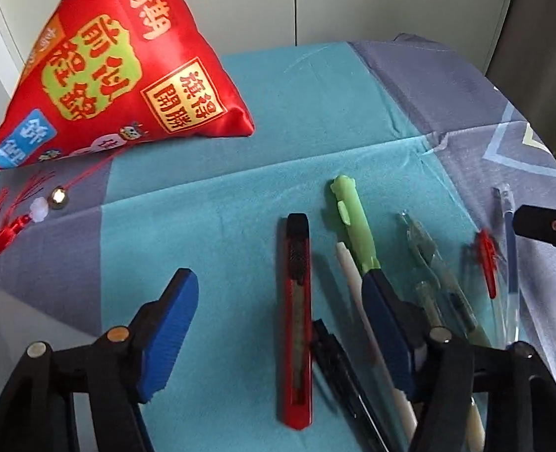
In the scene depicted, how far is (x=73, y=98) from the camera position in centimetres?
14.5

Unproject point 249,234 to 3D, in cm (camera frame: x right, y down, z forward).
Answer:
(-1.7, 0.5, 18.5)

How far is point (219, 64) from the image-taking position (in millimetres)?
199

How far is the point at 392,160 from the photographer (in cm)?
20.8

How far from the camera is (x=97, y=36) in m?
0.132

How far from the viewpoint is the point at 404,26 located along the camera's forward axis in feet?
1.574

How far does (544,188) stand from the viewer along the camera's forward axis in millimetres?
189

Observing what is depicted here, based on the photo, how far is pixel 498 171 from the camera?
20.0 centimetres

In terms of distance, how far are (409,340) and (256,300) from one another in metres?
0.103

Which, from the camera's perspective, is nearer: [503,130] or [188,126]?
[188,126]

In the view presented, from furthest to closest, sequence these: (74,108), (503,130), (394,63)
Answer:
(394,63)
(503,130)
(74,108)

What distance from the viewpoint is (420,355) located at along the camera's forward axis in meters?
0.070

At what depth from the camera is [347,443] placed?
0.122m

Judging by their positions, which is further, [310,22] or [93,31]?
[310,22]

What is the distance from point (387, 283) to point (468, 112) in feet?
0.771

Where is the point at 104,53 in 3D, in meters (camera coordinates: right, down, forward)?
(-0.106, -0.100, 0.139)

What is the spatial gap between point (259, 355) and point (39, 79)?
0.210m

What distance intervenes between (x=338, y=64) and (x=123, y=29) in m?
0.219

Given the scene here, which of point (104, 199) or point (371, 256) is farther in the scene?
point (104, 199)

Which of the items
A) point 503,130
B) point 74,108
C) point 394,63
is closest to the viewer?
point 74,108

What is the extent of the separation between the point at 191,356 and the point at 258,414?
0.047 meters

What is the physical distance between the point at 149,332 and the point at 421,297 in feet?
0.453

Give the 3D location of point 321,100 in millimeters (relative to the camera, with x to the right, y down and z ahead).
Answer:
(38, -108, 247)
